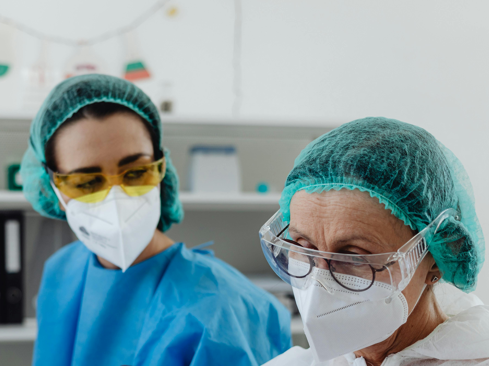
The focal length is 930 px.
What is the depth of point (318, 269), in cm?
105.6
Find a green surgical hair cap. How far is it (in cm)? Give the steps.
Pixel: (399, 185)
Opposite edges: (318, 138), (482, 237)
Size in the image = sqrt((482 - 318)^2 + (237 - 138)^2) = 192 px
Physical size ≈ 21.5 cm
Depth = focal length * physical size / size in the image = 930 * 21.5 / 192 = 104.1 cm
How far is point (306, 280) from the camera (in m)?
1.068
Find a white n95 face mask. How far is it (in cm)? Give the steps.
Pixel: (348, 314)
Opposite edges: (302, 314), (408, 314)
Size in the image = 408 - 302 = 106 px
Physical size ≈ 12.0 cm
Depth = focal length * physical size / size in the image = 930 * 12.0 / 106 = 105.3 cm
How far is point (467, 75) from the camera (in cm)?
193.2
